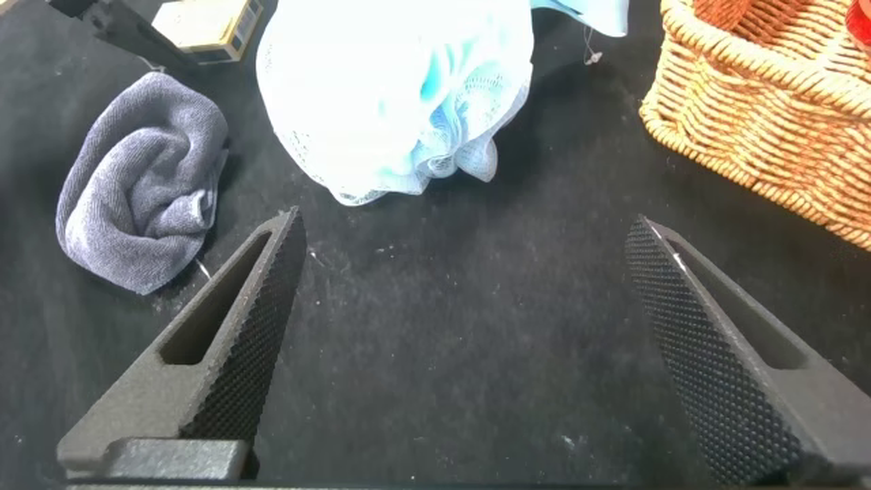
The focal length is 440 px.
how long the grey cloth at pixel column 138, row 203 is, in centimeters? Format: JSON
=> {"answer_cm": 12.5}
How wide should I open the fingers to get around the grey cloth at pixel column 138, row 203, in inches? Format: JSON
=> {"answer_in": 3.5}
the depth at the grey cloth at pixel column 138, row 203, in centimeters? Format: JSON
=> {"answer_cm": 26.2}
